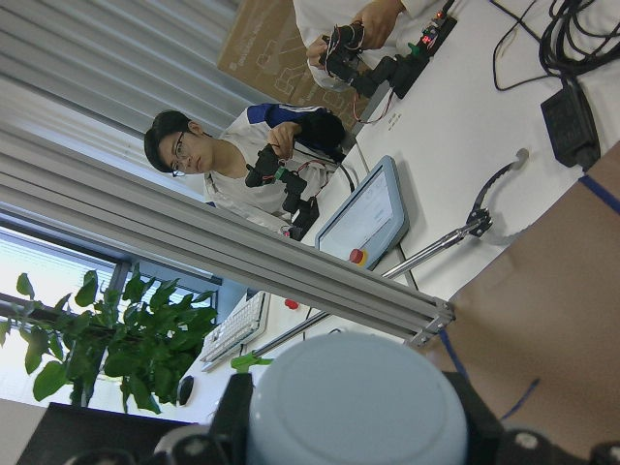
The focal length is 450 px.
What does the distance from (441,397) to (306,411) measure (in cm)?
3.6

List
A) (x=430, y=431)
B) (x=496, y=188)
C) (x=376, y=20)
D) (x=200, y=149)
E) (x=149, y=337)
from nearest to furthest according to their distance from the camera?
(x=430, y=431), (x=496, y=188), (x=376, y=20), (x=200, y=149), (x=149, y=337)

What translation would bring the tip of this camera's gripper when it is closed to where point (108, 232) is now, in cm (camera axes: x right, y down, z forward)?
(-20.4, -5.8, 26.5)

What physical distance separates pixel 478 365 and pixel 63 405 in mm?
810

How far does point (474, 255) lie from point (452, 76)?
1.377ft

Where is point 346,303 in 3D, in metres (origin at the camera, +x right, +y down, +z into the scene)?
(0.040, 0.083, 0.525)

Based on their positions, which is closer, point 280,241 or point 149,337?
point 280,241

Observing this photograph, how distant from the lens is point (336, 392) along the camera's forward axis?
119mm

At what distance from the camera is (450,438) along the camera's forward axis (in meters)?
0.11

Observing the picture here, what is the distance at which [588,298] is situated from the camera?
0.44 meters

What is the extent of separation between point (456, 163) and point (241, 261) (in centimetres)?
49.6

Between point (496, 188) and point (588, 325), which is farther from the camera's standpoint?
point (496, 188)

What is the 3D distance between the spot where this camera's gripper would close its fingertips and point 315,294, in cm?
35.0

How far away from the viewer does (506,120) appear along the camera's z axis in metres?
0.73

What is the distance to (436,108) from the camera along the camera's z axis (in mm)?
919

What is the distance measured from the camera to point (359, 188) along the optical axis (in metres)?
1.01

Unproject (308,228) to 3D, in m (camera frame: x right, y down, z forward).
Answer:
(-0.010, -0.012, 1.247)

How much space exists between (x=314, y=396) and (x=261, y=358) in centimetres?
99.5

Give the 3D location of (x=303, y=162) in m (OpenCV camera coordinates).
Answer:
(-0.027, -0.227, 1.457)

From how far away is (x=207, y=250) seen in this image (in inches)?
17.79

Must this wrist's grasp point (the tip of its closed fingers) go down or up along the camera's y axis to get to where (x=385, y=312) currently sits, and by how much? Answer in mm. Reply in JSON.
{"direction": "down", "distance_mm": 39}

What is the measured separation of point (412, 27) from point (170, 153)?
0.80 m

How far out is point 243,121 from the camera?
1559mm

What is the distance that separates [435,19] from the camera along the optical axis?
1008mm

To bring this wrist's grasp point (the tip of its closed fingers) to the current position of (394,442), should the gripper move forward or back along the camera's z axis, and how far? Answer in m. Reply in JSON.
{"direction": "back", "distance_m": 0.054}

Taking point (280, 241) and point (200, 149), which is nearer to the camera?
point (280, 241)

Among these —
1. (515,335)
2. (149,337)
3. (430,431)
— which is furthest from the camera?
(149,337)
